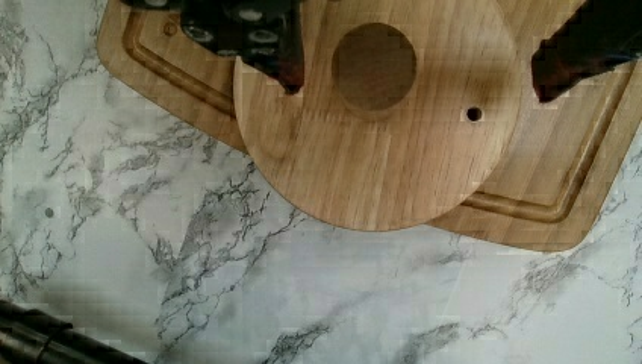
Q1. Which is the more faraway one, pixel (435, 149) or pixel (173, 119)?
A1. pixel (173, 119)

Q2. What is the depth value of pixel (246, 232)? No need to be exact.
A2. 29 centimeters

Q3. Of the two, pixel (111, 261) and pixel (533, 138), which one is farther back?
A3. pixel (111, 261)

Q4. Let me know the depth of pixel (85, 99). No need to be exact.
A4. 29 centimeters

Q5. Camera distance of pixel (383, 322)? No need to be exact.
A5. 28 centimeters

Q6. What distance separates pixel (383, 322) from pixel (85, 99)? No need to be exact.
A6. 23 centimeters

